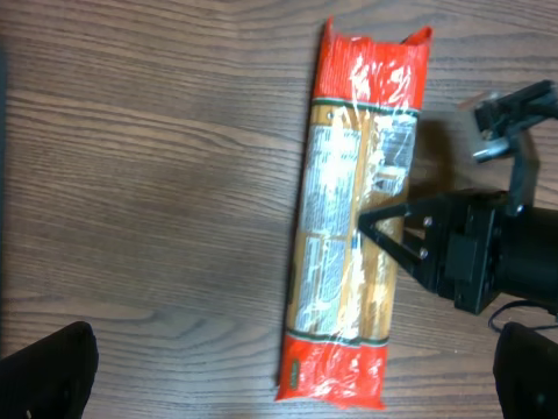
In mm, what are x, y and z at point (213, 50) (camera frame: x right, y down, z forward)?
(-52, -127, 304)

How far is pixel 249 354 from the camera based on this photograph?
1.081 ft

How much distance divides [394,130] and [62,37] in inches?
10.61

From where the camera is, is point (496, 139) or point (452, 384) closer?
point (496, 139)

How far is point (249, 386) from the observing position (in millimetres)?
333

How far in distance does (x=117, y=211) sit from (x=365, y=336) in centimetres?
22.4

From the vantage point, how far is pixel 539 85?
217 millimetres

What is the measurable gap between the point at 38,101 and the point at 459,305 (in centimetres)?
34.2

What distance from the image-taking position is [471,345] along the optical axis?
333 mm

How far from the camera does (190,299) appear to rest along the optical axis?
12.75 inches

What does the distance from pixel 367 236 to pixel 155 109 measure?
197 millimetres

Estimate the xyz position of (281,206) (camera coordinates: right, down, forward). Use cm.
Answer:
(0.3, -0.2, 31.7)

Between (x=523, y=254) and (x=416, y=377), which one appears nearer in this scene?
(x=523, y=254)

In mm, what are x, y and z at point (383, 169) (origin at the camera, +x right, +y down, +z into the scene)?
(78, -30, 279)

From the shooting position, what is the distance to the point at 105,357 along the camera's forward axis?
0.33 metres

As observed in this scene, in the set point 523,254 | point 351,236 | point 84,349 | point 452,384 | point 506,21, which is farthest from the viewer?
point 452,384

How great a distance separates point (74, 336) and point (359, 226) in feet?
0.74

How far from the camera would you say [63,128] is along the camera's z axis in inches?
12.13

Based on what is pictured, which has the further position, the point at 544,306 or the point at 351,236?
the point at 351,236

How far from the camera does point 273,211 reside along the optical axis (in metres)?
0.32

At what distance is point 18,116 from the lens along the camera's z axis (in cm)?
30.6

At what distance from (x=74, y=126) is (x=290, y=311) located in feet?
0.75

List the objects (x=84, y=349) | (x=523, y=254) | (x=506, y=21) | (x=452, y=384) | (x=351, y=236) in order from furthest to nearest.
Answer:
1. (x=452, y=384)
2. (x=506, y=21)
3. (x=351, y=236)
4. (x=523, y=254)
5. (x=84, y=349)
